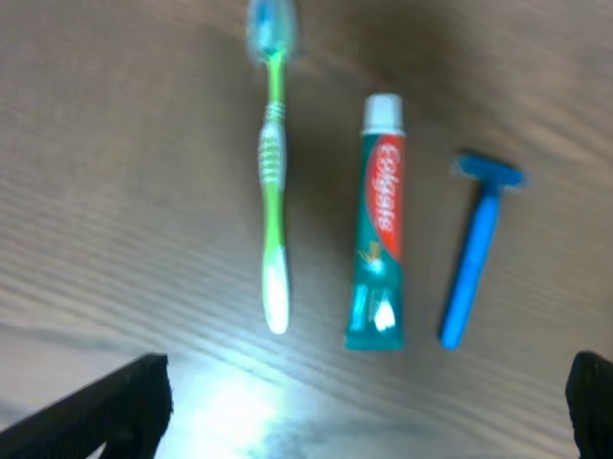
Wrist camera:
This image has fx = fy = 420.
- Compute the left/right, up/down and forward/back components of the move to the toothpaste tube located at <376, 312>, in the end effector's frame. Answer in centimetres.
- 1 centimetre to the right, then 7 centimetres down, then 12 centimetres forward
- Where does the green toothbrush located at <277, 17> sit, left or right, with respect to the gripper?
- left
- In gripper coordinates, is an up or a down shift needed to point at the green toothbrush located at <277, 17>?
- up
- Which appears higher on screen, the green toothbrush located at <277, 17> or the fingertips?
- the green toothbrush located at <277, 17>
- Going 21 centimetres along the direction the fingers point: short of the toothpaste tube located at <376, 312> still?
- no
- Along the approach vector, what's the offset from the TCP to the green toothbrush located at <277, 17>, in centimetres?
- 19 centimetres
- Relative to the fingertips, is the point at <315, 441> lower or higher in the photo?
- lower
